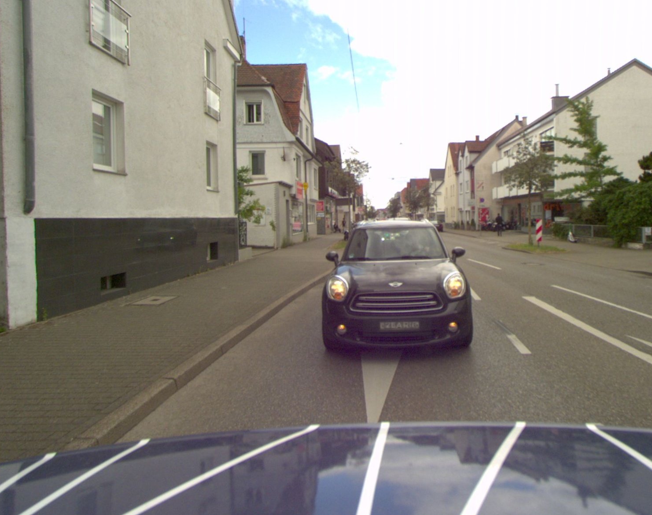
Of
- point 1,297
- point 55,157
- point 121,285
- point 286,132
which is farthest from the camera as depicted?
point 286,132

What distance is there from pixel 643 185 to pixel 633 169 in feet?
40.5

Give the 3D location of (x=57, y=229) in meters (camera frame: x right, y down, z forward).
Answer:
(-3.97, -0.46, 6.76)

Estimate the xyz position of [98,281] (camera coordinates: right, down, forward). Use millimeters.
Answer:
(-3833, 363, 7703)

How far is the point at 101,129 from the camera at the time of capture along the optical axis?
8.13 m

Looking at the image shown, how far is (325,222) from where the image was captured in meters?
39.8

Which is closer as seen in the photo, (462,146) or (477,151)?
(477,151)

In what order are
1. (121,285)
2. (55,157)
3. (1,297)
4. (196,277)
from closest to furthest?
(1,297), (55,157), (121,285), (196,277)

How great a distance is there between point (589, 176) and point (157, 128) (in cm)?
2393

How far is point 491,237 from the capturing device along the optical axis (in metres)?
31.2

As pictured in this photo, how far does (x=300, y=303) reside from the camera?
8.60 meters

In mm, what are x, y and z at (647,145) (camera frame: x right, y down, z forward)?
(23595, -8090, 25566)

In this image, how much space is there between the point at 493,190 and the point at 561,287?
117ft

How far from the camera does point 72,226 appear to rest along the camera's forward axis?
7.09 m

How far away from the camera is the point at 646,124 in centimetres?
2547

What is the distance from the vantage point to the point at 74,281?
718 centimetres

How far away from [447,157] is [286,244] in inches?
1672

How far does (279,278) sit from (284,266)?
10.0 ft

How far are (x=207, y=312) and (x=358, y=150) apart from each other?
17535mm

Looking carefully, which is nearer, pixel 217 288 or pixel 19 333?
pixel 19 333

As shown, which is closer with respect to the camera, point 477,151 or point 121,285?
point 121,285

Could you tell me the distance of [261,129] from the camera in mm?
23109

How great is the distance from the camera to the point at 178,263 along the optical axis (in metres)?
10.5
